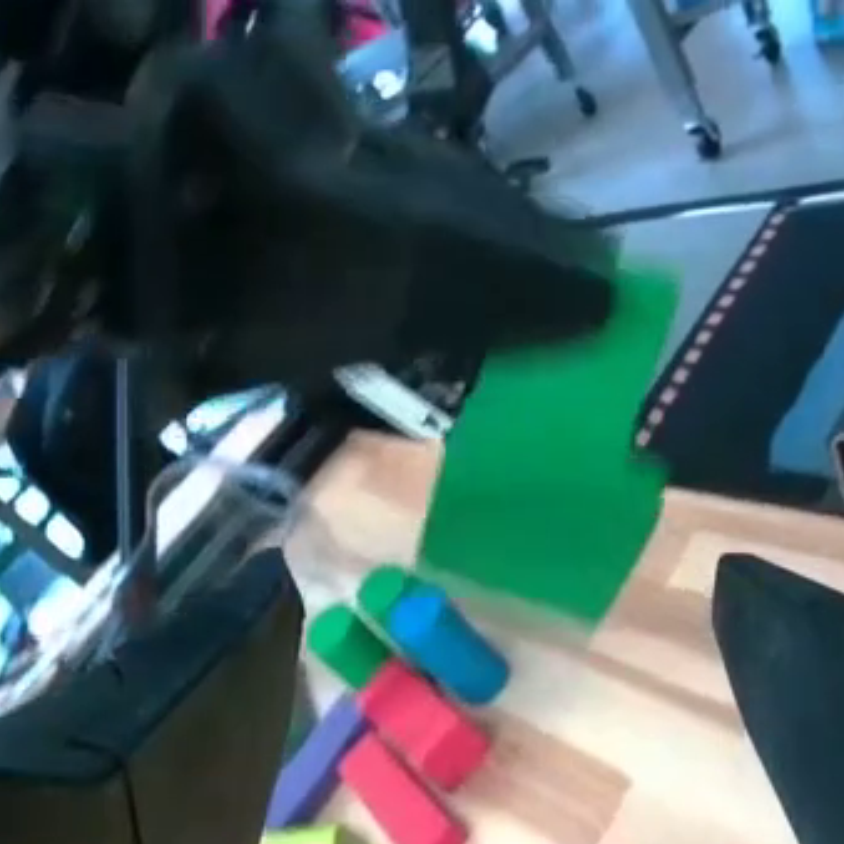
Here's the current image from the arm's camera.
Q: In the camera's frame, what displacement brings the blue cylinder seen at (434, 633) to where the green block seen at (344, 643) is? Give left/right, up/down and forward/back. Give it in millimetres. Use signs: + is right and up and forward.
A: [-43, -10, 24]
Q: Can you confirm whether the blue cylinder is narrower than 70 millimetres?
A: Yes.
